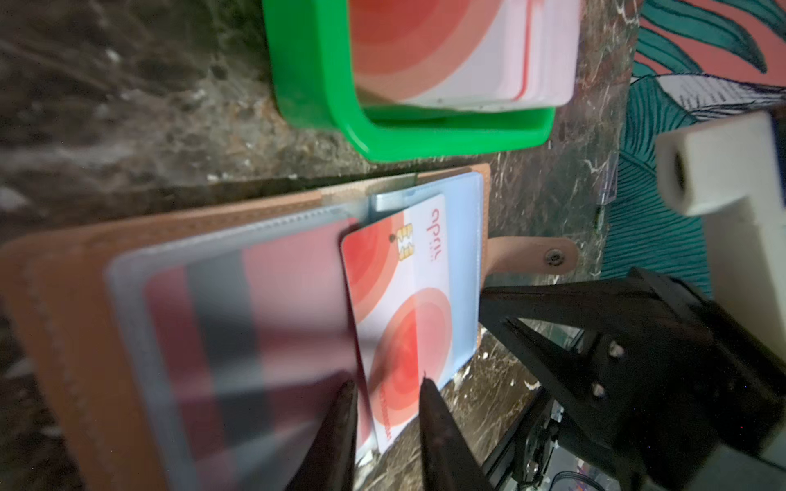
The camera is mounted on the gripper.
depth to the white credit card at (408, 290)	0.105 metres
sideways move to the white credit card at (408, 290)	0.009 metres to the right
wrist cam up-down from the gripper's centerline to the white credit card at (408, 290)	0.024 metres up
